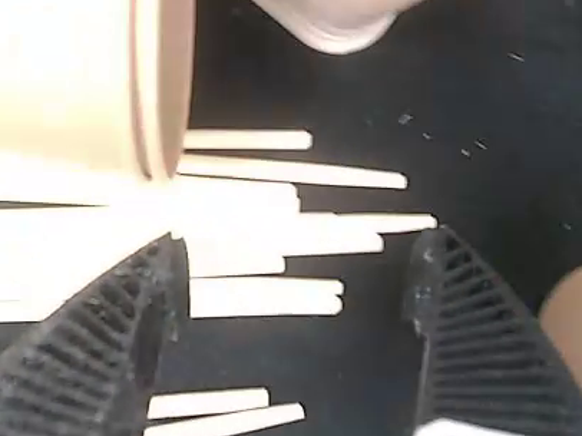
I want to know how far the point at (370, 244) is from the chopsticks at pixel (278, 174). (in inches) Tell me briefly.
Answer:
About 1.5 inches.
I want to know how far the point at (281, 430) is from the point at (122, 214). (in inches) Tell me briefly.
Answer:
About 3.3 inches.
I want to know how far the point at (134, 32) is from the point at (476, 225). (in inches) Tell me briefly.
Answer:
About 5.2 inches.
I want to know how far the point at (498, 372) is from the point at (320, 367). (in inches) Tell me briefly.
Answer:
About 4.7 inches.
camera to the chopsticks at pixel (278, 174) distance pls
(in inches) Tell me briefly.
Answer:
Roughly 7.9 inches from the viewpoint.
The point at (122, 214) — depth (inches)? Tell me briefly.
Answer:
About 7.7 inches from the camera.
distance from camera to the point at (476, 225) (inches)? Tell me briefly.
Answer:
Maybe 8.4 inches.
